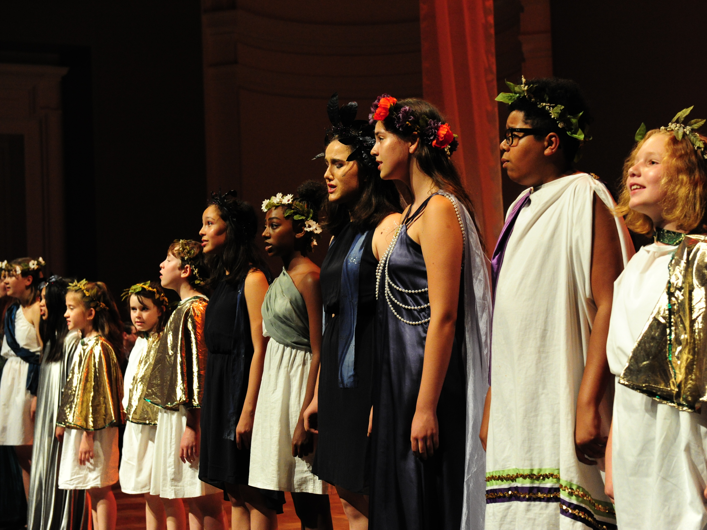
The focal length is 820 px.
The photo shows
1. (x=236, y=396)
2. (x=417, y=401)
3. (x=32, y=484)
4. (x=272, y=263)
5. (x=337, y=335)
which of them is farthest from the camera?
(x=272, y=263)

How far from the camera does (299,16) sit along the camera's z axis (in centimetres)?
818

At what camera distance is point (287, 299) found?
3.07 m

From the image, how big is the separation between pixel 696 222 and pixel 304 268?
5.39 ft

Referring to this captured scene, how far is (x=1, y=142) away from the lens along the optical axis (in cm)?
789

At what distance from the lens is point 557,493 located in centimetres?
188

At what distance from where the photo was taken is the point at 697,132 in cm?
194

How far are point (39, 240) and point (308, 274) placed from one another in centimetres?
532

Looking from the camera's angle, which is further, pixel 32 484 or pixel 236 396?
pixel 32 484

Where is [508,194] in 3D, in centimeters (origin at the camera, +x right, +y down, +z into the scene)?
(127, -58, 673)

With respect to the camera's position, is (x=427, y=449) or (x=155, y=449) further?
(x=155, y=449)

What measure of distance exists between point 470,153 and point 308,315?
1.72 m

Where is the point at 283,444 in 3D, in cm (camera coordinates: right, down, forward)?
(-25, 65, 299)

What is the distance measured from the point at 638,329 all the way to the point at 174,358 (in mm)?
2292

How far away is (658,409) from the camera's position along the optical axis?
66.7 inches

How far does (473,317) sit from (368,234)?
21.2 inches

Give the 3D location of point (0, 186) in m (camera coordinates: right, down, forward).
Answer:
(-3.39, -0.75, 7.98)

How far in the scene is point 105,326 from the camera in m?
4.34

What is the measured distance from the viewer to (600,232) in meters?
1.93

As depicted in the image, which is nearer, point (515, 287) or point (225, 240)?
point (515, 287)

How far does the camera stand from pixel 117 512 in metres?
5.31

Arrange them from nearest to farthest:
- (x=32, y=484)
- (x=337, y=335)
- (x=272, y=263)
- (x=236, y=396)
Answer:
(x=337, y=335), (x=236, y=396), (x=32, y=484), (x=272, y=263)

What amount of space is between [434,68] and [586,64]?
185 centimetres
